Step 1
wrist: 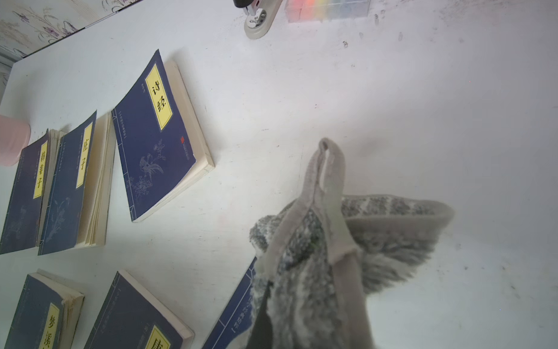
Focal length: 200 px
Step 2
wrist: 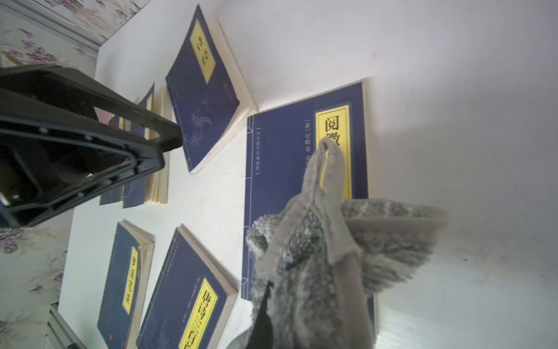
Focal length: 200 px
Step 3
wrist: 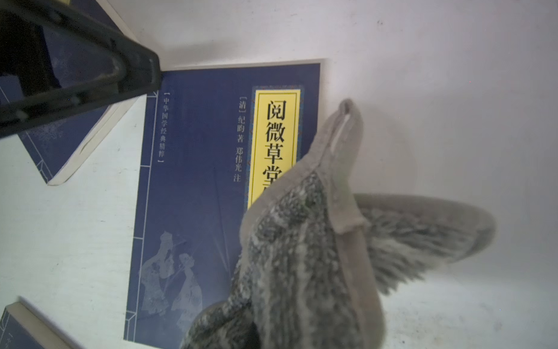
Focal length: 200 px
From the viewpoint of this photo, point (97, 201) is 16.4 centimetres away.
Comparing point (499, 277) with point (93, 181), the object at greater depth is point (93, 181).
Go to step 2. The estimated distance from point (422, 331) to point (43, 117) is 24.5 centimetres.
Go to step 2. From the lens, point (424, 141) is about 14.9 centimetres away.
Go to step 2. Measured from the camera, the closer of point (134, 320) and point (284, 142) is point (284, 142).
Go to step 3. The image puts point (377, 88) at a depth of 12.7 centimetres.
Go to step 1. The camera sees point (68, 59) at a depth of 43.9 centimetres.
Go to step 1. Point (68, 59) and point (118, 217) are 40.4 centimetres apart.
